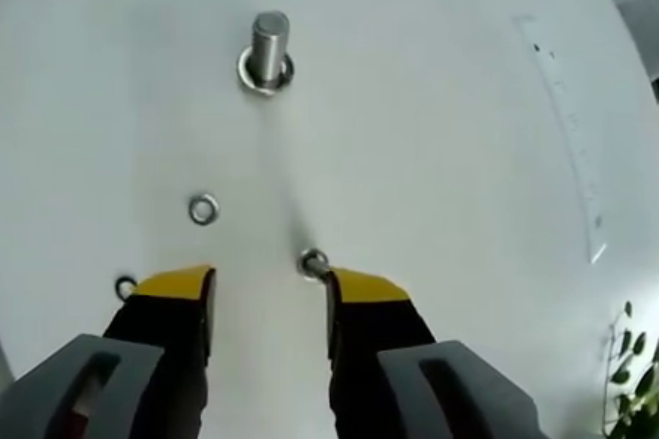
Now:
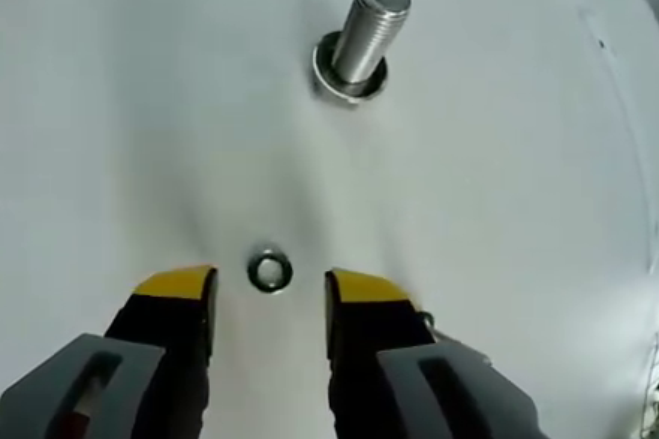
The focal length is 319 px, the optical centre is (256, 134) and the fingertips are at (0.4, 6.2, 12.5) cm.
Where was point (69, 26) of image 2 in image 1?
[68, 34]
